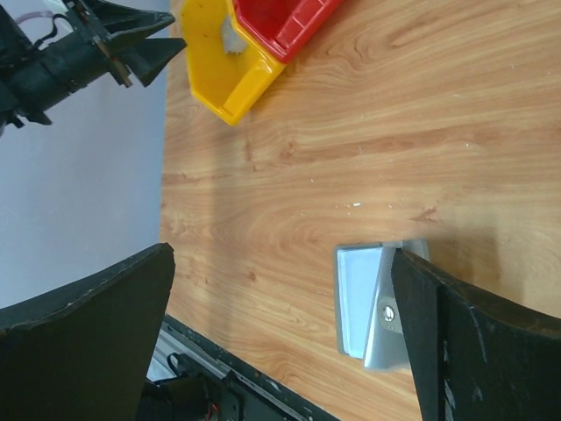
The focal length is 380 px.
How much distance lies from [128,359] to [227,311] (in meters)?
0.447

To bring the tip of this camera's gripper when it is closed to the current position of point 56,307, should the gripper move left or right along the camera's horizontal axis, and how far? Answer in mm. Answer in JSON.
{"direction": "left", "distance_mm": 53}

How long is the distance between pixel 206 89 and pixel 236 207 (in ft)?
0.536

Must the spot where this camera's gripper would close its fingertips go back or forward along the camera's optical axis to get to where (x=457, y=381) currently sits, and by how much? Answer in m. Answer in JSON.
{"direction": "back", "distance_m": 0.065}

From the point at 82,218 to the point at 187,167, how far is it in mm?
243

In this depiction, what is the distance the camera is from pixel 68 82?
0.445 meters

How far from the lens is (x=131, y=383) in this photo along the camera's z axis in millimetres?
111

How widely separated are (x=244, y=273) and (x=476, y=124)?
0.345m

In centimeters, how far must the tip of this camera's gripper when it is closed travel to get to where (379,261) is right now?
18.5

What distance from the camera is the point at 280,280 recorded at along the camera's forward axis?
0.449 metres

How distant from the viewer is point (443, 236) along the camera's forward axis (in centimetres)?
28.8

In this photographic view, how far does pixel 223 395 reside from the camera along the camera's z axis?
1.727 ft

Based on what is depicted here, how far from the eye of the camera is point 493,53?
26.2 centimetres

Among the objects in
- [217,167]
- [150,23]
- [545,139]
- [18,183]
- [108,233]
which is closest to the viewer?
[545,139]

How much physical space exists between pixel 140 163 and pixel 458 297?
793mm

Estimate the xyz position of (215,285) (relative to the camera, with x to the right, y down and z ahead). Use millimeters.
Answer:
(-98, 113, 575)

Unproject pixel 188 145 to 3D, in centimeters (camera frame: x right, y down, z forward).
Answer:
(-16.3, -11.6, 67.4)

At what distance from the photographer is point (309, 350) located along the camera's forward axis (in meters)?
0.403

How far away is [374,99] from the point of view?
34.7 centimetres

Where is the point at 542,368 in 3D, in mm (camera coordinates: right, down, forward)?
(40, 24, 55)

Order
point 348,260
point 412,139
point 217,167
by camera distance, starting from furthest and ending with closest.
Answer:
point 217,167
point 348,260
point 412,139

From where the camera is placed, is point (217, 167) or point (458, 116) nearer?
point (458, 116)

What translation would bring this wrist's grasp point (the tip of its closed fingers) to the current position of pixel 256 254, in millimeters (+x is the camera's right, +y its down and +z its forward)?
(-31, 40, 343)

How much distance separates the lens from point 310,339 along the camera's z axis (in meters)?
0.404

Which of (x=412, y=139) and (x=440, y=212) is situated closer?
(x=440, y=212)

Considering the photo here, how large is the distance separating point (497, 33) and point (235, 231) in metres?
0.384

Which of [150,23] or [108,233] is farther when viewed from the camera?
[108,233]
